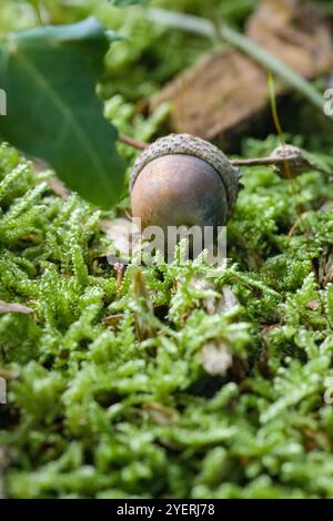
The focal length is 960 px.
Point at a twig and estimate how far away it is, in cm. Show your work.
Position in the image: (238, 44)
Edges: (147, 9), (322, 98)
Apparent size = √((322 - 147)² + (98 - 9)²) = 196 px
Physical size ≈ 4.3 cm
Depth = focal length · physical size / apparent size = 960 · 4.3 / 196 = 21.1 cm
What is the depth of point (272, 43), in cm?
21.9
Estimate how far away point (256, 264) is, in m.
0.159
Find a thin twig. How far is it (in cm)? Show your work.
Position in the image: (232, 162)
Edges: (119, 140), (328, 173)
Apparent size = √((328 - 119)² + (173 - 140)²) = 212 px
Physical size ≈ 3.6 cm
Depth = focal length · physical size / apparent size = 960 · 3.6 / 212 = 16.3 cm
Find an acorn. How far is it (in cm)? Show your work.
Position in the image: (183, 184)
Edges: (131, 182), (239, 185)
Apparent size = √((239 - 131)² + (185 - 182)²) = 108 px
Physical size ≈ 1.7 cm
Depth = focal length · physical size / apparent size = 960 · 1.7 / 108 = 15.1 cm
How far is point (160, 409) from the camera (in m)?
0.127
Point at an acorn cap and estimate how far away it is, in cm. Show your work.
Position in the image: (197, 152)
Edges: (149, 146), (240, 176)
Apparent size = √((240 - 149)² + (176 - 146)²) = 96 px
Physical size ≈ 1.6 cm
Depth = focal length · physical size / apparent size = 960 · 1.6 / 96 = 16.0 cm
